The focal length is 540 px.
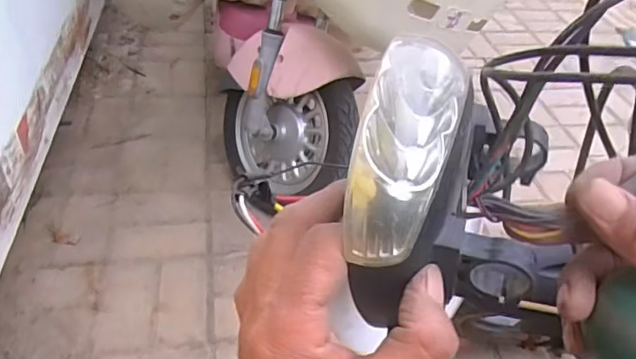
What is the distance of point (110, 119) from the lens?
1.475m

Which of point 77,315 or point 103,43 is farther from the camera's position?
point 103,43

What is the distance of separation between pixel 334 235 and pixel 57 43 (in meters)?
0.954

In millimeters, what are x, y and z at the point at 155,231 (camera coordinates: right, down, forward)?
(-329, 106, 1095)

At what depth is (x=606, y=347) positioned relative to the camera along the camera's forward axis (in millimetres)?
221

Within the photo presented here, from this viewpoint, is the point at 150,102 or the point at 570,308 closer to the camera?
the point at 570,308

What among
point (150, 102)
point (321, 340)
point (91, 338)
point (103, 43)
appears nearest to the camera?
point (321, 340)

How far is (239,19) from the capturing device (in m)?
1.307

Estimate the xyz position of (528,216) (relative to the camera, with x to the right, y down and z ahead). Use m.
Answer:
(0.090, 0.016, 0.231)

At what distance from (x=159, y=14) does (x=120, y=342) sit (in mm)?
756

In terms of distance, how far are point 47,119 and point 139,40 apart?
1003mm

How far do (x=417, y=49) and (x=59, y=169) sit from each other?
127.2cm

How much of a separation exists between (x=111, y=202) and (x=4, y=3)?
56.6 centimetres

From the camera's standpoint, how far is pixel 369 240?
202 millimetres

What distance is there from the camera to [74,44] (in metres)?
1.099

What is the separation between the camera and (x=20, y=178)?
78.5 centimetres

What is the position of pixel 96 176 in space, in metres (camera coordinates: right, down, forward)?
(-0.525, -0.008, 1.284)

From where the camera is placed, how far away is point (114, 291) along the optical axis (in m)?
1.029

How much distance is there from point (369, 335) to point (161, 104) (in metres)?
1.112

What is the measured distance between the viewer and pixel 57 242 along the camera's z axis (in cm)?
112.5

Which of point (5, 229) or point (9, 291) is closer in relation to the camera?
point (5, 229)

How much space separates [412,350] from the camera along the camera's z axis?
0.194 meters

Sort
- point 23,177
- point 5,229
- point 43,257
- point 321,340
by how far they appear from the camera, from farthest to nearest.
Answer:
point 43,257
point 23,177
point 5,229
point 321,340
